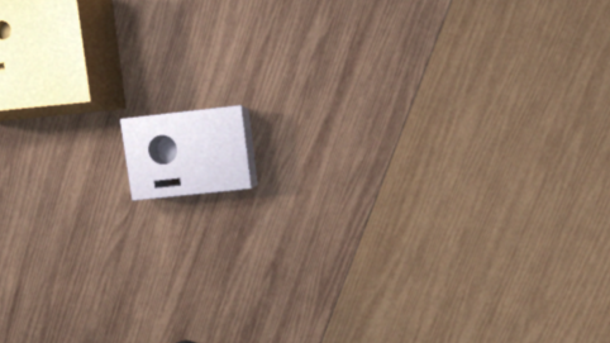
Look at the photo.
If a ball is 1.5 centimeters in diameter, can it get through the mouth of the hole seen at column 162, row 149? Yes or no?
Yes
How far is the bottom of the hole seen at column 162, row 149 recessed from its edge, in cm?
2.0
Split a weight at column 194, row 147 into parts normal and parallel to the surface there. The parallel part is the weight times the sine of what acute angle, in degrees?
0
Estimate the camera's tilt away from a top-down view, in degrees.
4
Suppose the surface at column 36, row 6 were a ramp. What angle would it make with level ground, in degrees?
0
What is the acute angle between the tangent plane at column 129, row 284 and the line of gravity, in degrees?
90
